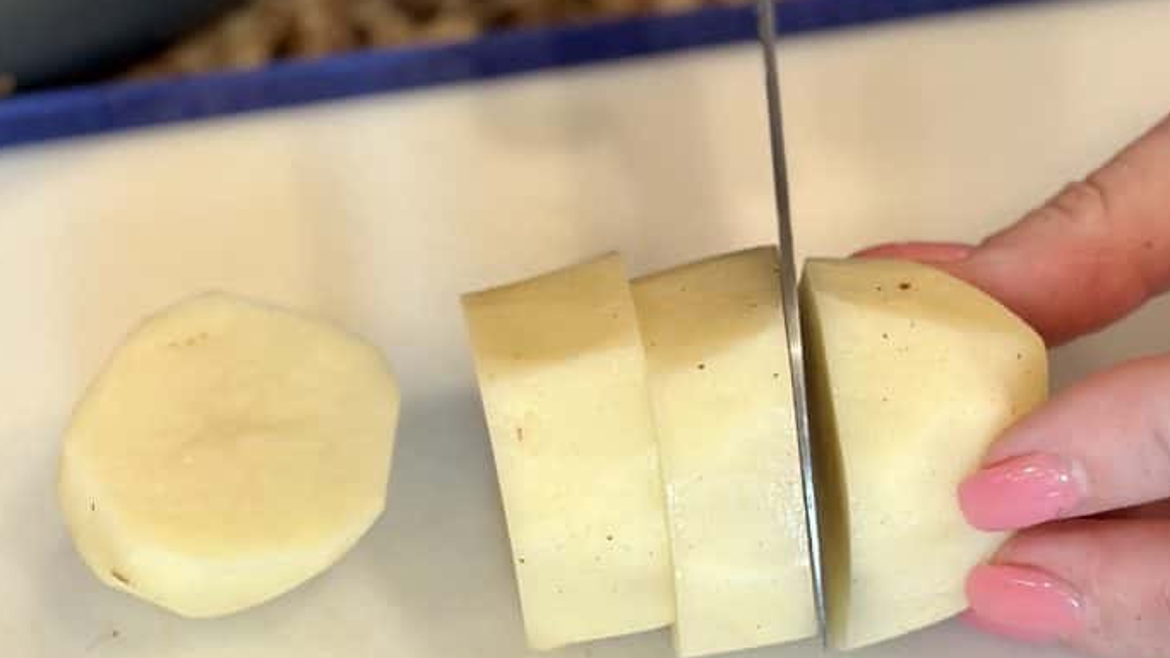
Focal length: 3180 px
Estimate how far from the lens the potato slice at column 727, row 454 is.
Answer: About 43.8 cm
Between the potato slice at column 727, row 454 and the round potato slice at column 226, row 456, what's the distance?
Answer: About 7.4 cm
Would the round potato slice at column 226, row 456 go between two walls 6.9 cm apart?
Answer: Yes
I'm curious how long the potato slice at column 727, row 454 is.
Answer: About 5.4 cm
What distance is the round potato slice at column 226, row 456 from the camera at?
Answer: About 46.1 cm
